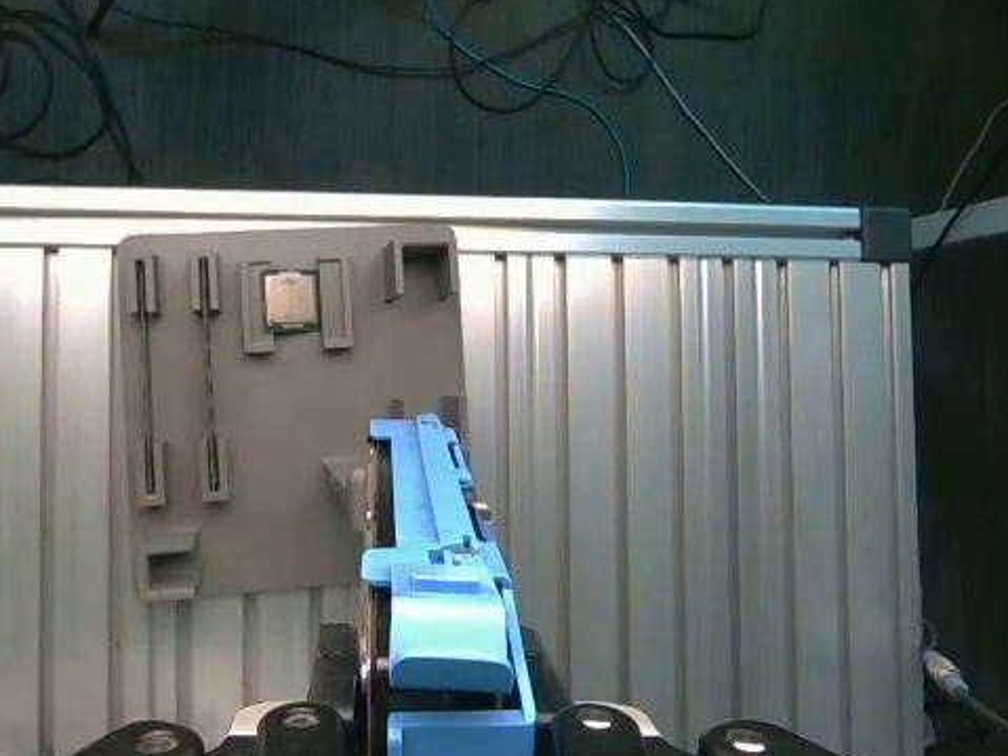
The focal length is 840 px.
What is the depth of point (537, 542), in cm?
53.6
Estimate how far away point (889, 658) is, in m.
0.57
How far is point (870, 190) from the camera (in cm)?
154.8
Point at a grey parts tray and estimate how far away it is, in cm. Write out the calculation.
Pixel: (268, 340)
Endpoints: (285, 230), (301, 585)
Apparent size = √((301 - 285)² + (585 - 230)²) = 355 px
Physical size ≈ 21.6 cm
Distance from the camera = focal length × physical size / apparent size = 840 × 21.6 / 355 = 51.1 cm
